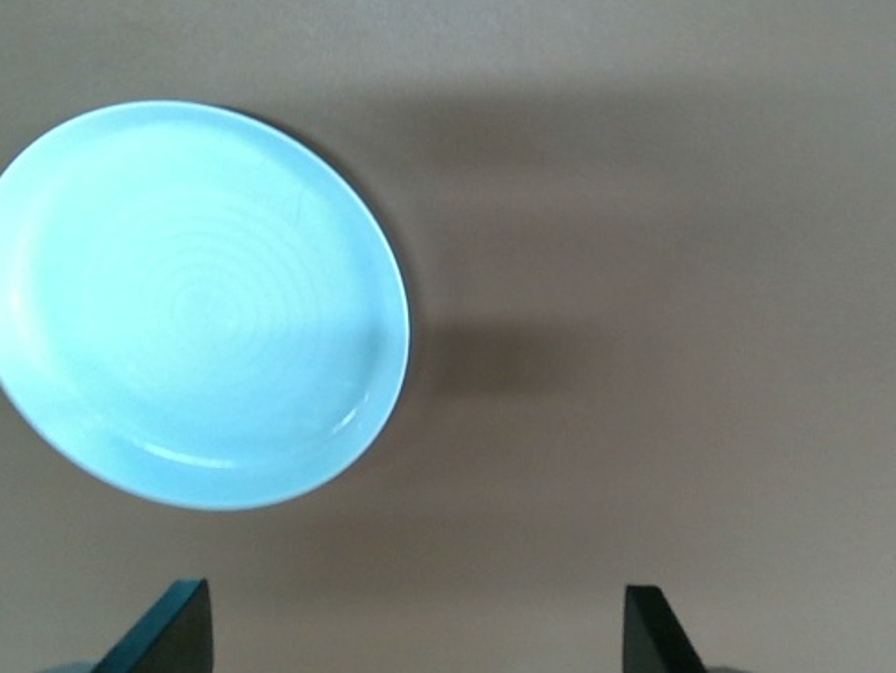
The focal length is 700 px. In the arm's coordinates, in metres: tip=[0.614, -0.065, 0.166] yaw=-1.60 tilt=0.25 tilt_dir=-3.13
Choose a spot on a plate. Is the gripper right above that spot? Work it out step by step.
Plate: pixel (189, 309)
Going straight down, the gripper lands at: (438, 344)
Error right in the picture ≈ -0.111 m
Error up in the picture ≈ 0.020 m
Picture right, in the arm's axes = (cos(yaw), sin(yaw)) = (cos(-1.60), sin(-1.60)) = (-0.029, -1.000)
Picture up, in the arm's axes = (-sin(yaw), cos(yaw)) = (1.000, -0.029)
Move = error right × picture right + error up × picture up = -0.111 × (-0.029, -1.000) + 0.020 × (1.000, -0.029) = (0.023, 0.110) m
Target = tip + move = (0.614, -0.065) + (0.023, 0.110) = (0.637, 0.045) m
Distance to move = √(0.023² + 0.110²) = 0.112 m
Lined up (within 0.02 m)? 0.112 ≥ 0.02, so no
